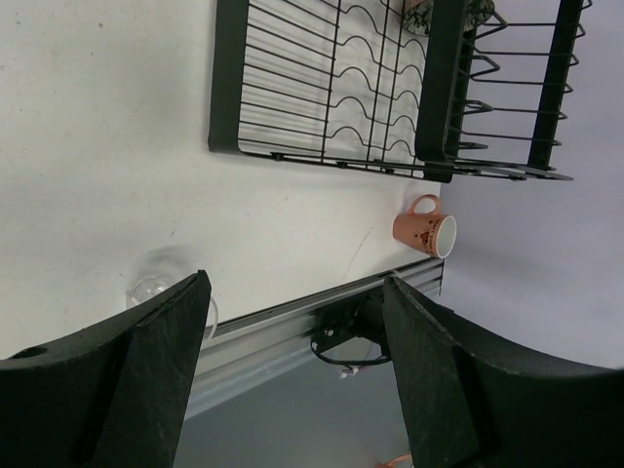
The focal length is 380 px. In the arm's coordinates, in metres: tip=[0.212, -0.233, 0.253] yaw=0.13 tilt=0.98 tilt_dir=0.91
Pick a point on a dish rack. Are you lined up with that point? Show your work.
Dish rack: at (322, 88)
Spot straight below the gripper: (87, 203)
Error right in the image: about 0.250 m
Error up in the image: about 0.108 m
Image right, in the arm's axes = (cos(yaw), sin(yaw)) = (cos(0.13), sin(0.13)) = (0.992, 0.130)
Image up, in the arm's axes = (-sin(yaw), cos(yaw)) = (-0.130, 0.992)
Move = error right * image right + error up * image up = 0.250 * (0.992, 0.130) + 0.108 * (-0.130, 0.992) = (0.234, 0.140) m
Goal = tip + move = (0.212, -0.233) + (0.234, 0.140) = (0.446, -0.093) m
Length of the move = sqrt(0.234^2 + 0.140^2) = 0.273 m
Lined up (within 0.02 m)? 0.273 >= 0.02, so no
